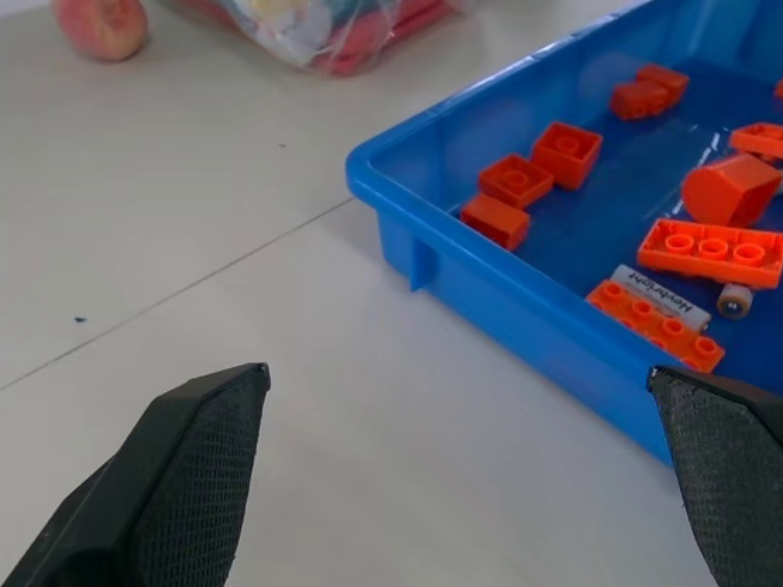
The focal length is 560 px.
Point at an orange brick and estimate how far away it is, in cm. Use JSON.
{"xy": [504, 225], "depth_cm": 26.8}
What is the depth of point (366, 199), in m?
0.233
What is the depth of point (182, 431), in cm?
7.0
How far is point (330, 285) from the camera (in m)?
0.268
